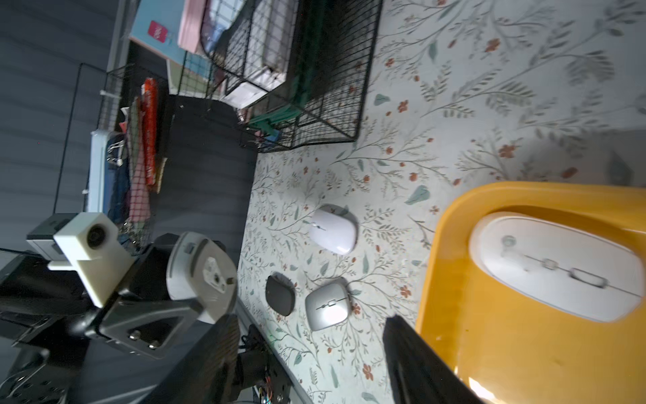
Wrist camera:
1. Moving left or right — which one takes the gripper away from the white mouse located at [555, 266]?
left
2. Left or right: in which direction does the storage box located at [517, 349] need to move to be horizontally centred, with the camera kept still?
left
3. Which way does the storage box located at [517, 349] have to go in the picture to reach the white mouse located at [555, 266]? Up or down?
up
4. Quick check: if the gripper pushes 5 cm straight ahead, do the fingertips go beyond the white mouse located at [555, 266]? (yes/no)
no
